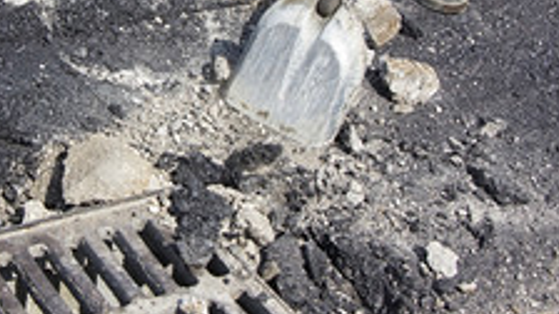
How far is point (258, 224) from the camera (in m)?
3.02
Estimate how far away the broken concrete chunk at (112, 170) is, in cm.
303.5
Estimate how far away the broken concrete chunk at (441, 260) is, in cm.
301.0
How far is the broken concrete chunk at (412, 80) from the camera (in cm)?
353.8
